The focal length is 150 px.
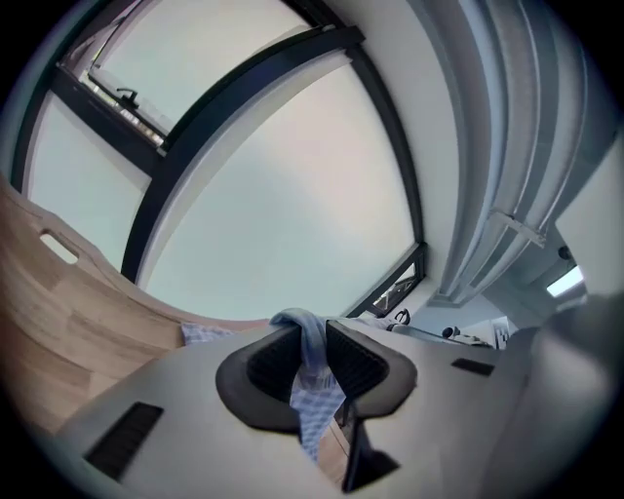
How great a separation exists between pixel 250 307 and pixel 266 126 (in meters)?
0.99

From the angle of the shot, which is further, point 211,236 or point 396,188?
point 396,188

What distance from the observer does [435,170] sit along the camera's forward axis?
0.63m

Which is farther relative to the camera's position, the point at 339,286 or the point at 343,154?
the point at 339,286

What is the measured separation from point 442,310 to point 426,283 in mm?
1082

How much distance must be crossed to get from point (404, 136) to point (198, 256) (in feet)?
4.02

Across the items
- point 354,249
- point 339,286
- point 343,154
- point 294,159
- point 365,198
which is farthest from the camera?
point 339,286

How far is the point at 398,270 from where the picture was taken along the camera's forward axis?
139.2 cm

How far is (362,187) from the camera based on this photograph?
2.535 feet

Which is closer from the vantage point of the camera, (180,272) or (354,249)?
(180,272)

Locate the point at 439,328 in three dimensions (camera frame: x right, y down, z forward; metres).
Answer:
(2.399, 1.511, 2.115)

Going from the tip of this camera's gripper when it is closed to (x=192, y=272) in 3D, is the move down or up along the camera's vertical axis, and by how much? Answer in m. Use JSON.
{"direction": "down", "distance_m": 0.057}

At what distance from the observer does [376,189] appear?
824 millimetres

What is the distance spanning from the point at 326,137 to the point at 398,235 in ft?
3.29

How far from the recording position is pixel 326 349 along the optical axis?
0.315 ft

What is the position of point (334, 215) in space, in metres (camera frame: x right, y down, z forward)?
(0.117, -0.191, 0.801)

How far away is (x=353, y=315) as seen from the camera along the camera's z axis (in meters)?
1.47

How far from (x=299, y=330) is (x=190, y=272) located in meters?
0.79

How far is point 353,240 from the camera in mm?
968

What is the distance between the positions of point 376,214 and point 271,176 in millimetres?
713

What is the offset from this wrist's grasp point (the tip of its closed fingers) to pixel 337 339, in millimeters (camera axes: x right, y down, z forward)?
(7, 4, -25)

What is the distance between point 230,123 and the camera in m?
0.36

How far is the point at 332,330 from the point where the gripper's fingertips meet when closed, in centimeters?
2.0

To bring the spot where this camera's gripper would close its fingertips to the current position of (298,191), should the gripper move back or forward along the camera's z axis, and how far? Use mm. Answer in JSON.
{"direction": "forward", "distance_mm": 533}

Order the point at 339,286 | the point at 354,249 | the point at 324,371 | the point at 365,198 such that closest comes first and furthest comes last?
the point at 324,371, the point at 365,198, the point at 354,249, the point at 339,286

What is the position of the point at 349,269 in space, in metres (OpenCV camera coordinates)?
(0.280, 0.152, 1.130)

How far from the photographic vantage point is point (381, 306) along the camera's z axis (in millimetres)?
2022
